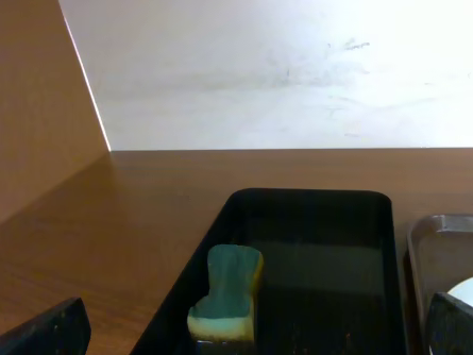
Which way, left or right, should you tell someone standing behind the camera and facing the same way to turn so the narrow black tray at (331,336) is straight ahead? Return JSON.
=> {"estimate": "right"}
Would it be wrong to say the part of the narrow black tray at (331,336) is in the left half of the picture? Return JSON.
=> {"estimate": "yes"}
